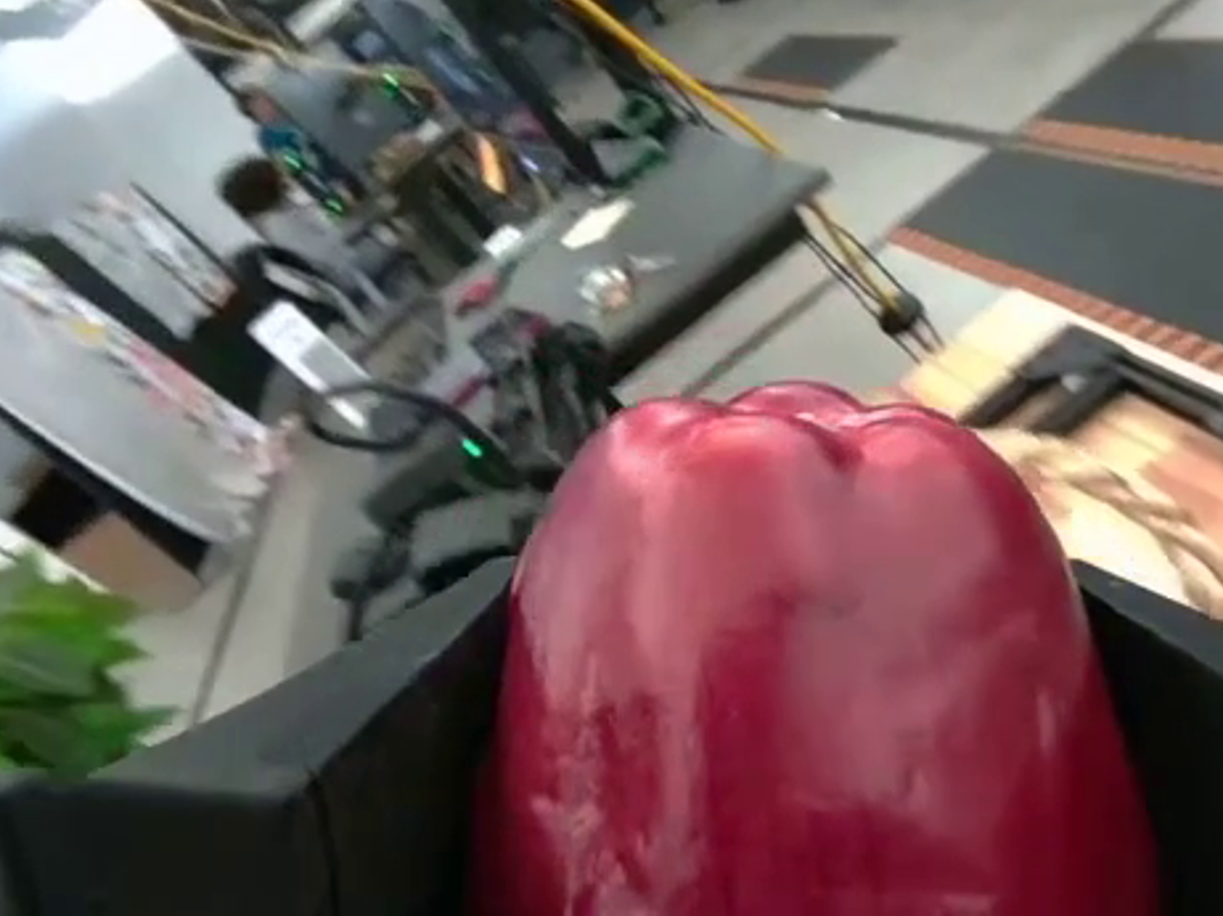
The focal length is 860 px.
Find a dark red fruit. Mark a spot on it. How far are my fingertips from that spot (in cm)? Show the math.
Where the fingertips would meet: pixel (797, 591), depth ≈ 10.9 cm
Dark red fruit: pixel (790, 655), depth ≈ 7.1 cm
Forward = object depth − fingertip depth = 7.1 − 10.9 = -3.8 cm
Right of the fingertips ≈ -0.4 cm
Down from the fingertips ≈ -0.1 cm
Total distance = √(forward² + right² + down²) = √((-3.8)² + (-0.4)² + (-0.1)²) = 3.8 cm
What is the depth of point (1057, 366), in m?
0.64
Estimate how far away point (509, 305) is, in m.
1.08
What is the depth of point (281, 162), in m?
3.83
